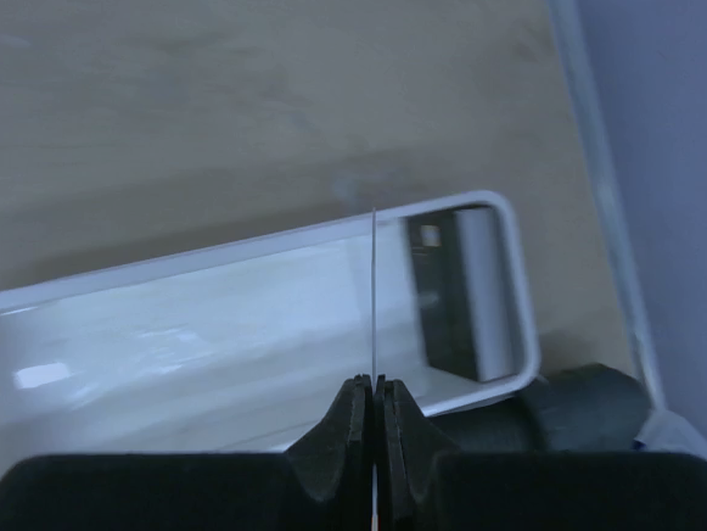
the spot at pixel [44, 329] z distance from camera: 0.264 metres
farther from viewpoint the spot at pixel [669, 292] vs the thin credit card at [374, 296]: the spot at pixel [669, 292]
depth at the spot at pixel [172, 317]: 0.277 metres
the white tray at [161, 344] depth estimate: 0.276 metres
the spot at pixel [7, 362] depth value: 0.261 metres
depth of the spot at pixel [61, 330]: 0.266 metres
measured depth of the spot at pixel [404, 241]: 0.305 metres
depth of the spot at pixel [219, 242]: 0.285 metres
